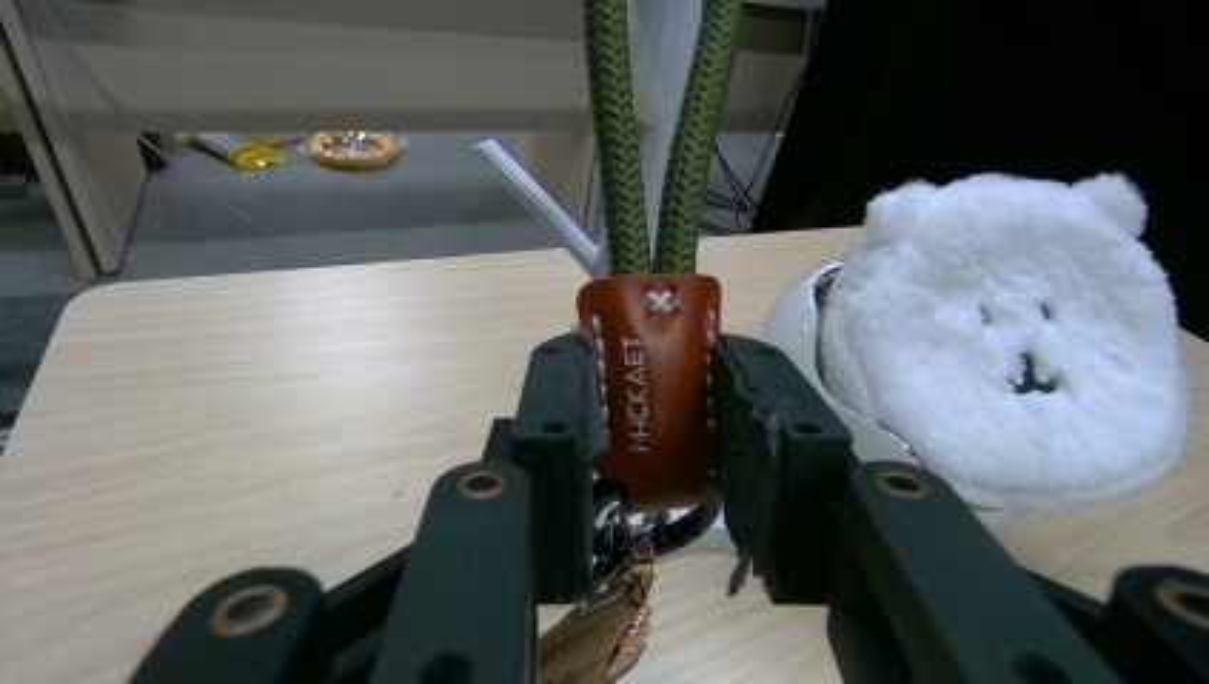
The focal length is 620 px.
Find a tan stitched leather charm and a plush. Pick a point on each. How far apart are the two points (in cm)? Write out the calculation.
Tan stitched leather charm: at (648, 312), depth ≈ 8.8 cm
Plush: at (979, 334), depth ≈ 23.4 cm
Difference across the image ≈ 13.6 cm
Depth difference = 23.4 - 8.8 = 14.6 cm
Straight-line distance = sqrt(difference across the image^2 + depth difference^2) = sqrt(13.6^2 + 14.6^2) = 20.0 cm
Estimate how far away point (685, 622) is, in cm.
25.0
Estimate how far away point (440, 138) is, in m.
2.430
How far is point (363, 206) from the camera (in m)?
1.890
